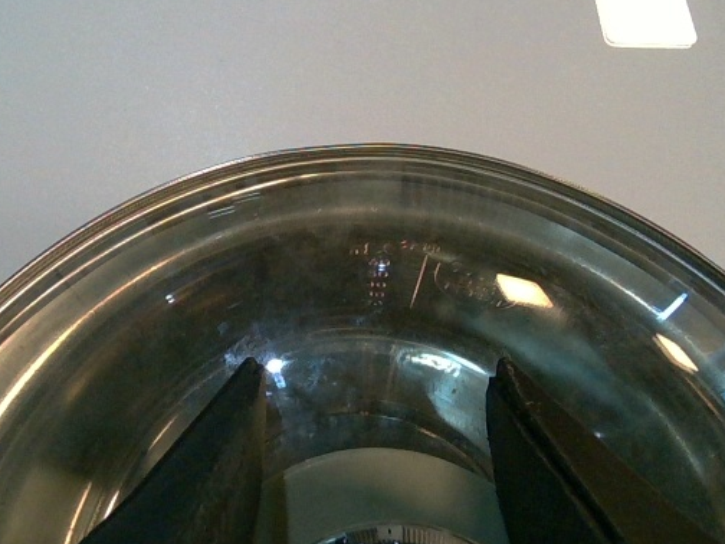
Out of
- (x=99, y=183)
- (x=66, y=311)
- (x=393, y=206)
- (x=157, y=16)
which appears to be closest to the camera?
(x=66, y=311)

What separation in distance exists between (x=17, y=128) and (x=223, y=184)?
247 mm

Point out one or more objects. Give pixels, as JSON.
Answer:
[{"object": "lid", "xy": [439, 278]}]

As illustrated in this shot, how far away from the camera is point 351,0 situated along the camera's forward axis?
38.3 centimetres

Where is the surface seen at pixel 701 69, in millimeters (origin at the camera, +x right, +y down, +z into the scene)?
(208, -124, 361)

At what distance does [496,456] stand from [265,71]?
12.28 inches

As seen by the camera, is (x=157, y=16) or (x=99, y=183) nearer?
(x=99, y=183)

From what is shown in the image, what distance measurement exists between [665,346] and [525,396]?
8.8 cm

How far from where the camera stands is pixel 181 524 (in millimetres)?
64

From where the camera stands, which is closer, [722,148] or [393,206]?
[393,206]

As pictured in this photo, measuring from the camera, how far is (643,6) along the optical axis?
0.386 metres

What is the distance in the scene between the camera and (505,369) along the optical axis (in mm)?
97

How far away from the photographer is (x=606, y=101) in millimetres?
348

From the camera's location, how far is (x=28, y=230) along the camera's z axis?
29.6 centimetres

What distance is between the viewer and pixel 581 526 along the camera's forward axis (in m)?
0.071

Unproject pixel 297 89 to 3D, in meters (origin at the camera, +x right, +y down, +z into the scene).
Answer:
(-0.040, -0.111, 0.345)

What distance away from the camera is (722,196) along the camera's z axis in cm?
31.9

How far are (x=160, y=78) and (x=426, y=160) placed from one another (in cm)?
24.9
